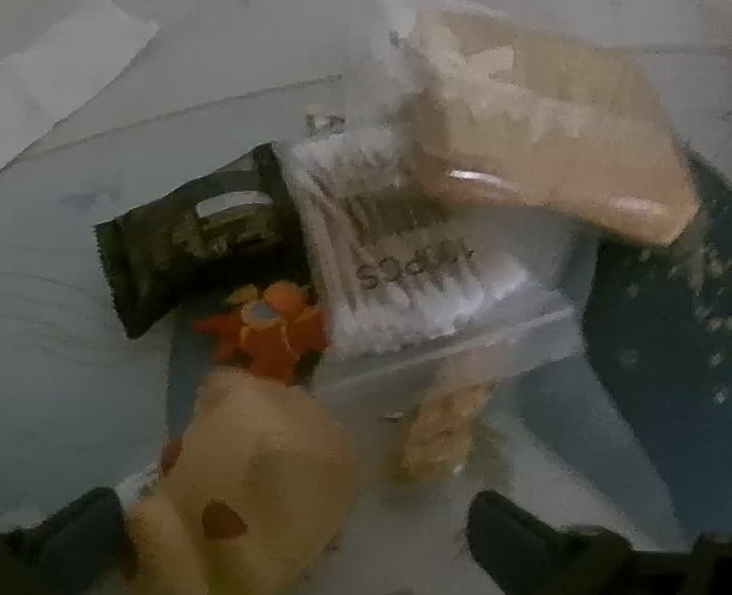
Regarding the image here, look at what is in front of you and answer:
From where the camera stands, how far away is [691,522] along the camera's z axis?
0.16 meters

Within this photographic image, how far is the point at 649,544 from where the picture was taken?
0.16 meters

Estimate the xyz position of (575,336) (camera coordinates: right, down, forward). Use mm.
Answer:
(64, 11, 178)

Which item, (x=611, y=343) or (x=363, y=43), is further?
(x=363, y=43)

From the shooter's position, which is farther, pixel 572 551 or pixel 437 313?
pixel 437 313

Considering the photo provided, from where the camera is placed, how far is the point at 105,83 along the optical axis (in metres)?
0.30

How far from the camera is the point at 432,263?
0.18m

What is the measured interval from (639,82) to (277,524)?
8.28 inches

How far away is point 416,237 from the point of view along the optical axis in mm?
181

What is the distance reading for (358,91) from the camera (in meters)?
0.26

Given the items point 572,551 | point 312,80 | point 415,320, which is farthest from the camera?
point 312,80

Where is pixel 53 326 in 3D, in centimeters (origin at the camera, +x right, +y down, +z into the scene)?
(-12.8, 1.0, 22.7)

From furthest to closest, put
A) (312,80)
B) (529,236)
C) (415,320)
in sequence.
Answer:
(312,80) → (529,236) → (415,320)

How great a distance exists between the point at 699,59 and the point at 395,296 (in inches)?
8.79

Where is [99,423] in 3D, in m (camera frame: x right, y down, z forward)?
(-0.097, 0.045, 0.203)

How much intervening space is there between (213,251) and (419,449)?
95 millimetres

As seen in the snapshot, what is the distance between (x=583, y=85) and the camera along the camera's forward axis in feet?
0.67

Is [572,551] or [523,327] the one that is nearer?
[572,551]

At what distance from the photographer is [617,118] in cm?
20.0

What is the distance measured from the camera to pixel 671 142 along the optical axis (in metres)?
0.20

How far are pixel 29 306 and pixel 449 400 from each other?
0.596 ft

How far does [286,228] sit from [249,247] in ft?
0.05

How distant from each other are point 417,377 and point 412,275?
0.098ft
